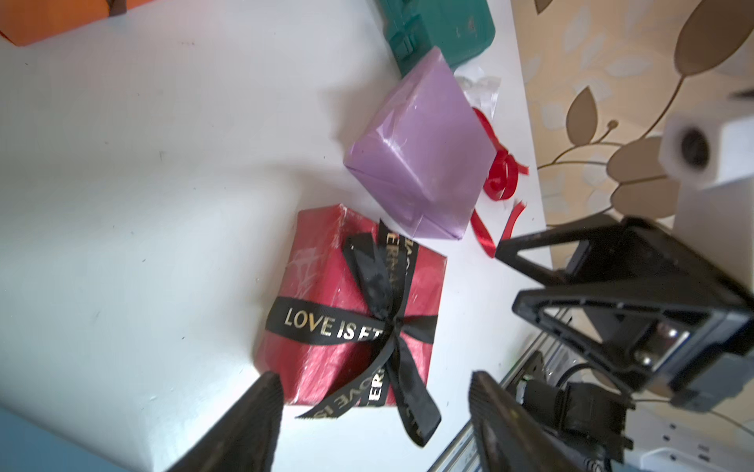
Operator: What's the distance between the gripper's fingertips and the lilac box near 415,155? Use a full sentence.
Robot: Distance from the claw tips to the lilac box near 415,155 is estimated at 7.6 inches.
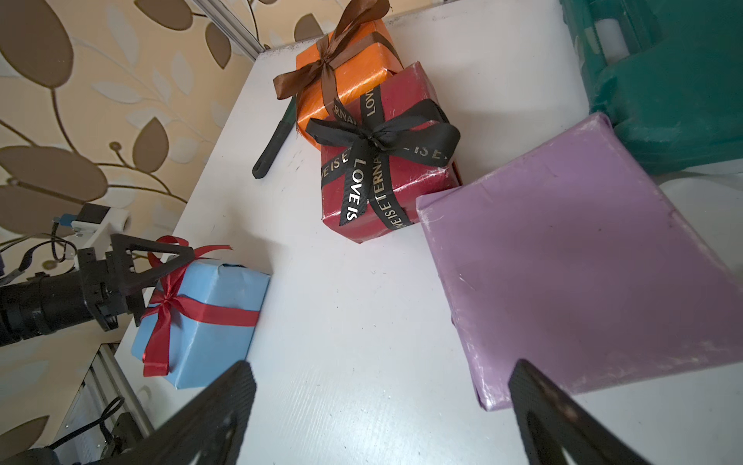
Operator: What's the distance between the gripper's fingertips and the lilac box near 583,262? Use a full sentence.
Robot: Distance from the claw tips to the lilac box near 583,262 is estimated at 5.3 inches.
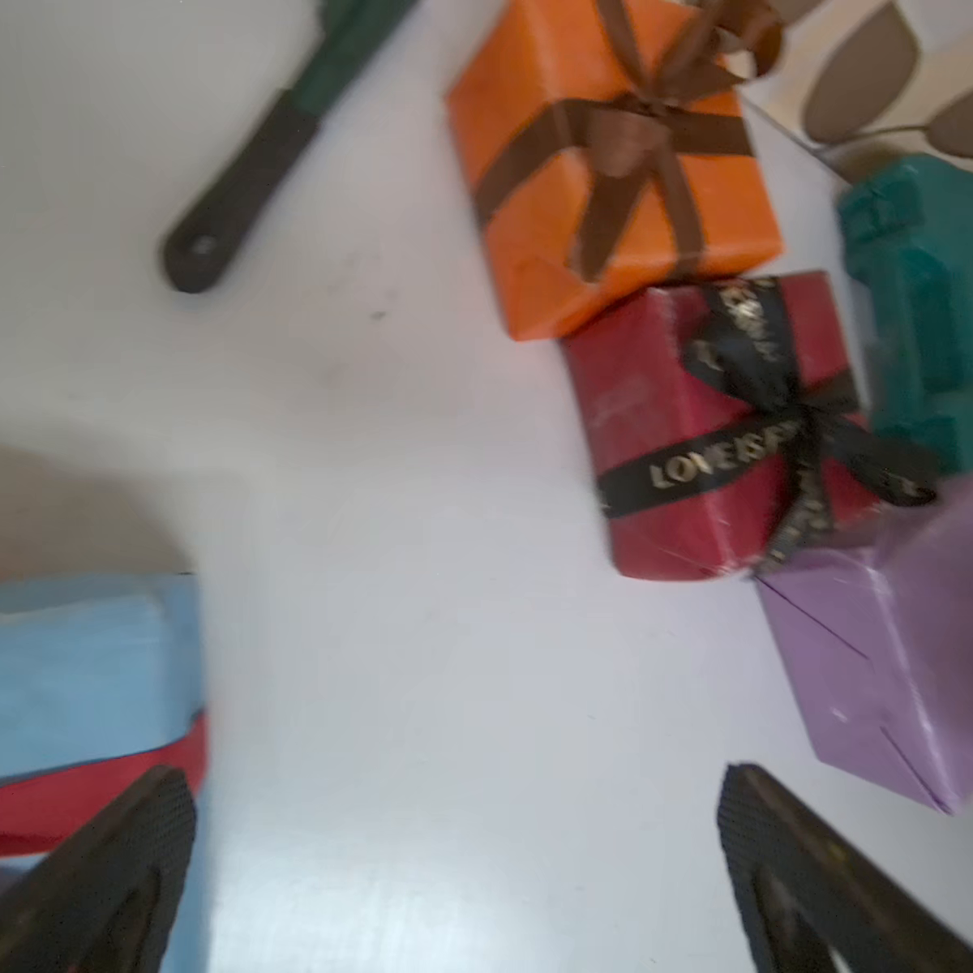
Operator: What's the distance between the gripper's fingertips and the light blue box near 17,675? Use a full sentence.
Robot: Distance from the claw tips to the light blue box near 17,675 is estimated at 5.0 inches.
